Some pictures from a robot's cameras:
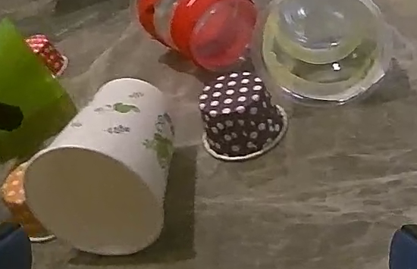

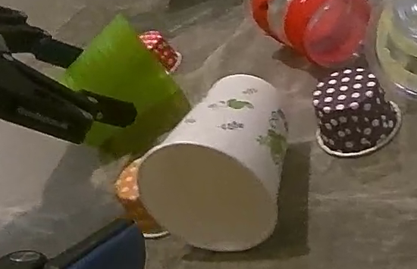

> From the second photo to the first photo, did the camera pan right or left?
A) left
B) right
B
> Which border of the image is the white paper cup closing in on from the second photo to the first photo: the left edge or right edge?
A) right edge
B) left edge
B
